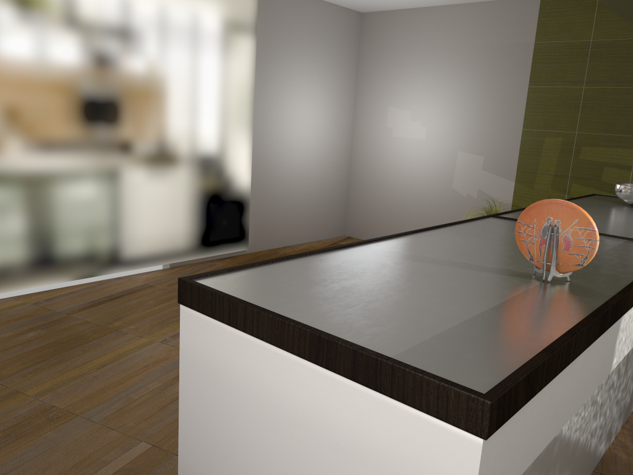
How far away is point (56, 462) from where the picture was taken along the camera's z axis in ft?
7.49

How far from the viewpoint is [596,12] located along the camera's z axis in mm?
4960

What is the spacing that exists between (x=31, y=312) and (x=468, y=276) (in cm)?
355

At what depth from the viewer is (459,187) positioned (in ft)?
19.8

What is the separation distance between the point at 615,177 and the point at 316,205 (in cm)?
319

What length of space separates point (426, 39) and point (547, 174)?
2019mm

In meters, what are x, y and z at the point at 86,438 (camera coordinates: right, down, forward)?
(-1.03, 0.90, 2.46)

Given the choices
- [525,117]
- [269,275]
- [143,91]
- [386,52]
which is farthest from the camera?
[386,52]

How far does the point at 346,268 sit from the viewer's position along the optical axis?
4.18ft

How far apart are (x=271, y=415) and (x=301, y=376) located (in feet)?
0.39

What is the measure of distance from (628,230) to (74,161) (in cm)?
385

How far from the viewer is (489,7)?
18.4 ft

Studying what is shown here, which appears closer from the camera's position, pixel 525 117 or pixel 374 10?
pixel 525 117

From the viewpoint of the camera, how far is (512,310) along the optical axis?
105 centimetres

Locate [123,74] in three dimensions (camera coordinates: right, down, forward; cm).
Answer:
(-158, -133, 448)

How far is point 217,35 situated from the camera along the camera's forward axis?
201 inches

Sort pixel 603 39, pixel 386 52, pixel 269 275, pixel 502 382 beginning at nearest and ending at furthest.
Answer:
pixel 502 382 < pixel 269 275 < pixel 603 39 < pixel 386 52

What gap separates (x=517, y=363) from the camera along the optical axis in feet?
2.66

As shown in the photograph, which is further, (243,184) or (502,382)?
(243,184)

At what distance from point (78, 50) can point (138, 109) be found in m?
0.65

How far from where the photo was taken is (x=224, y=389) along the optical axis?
1047 millimetres

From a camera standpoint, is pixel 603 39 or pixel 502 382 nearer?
pixel 502 382

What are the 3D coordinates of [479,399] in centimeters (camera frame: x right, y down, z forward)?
(21, 20, 69)
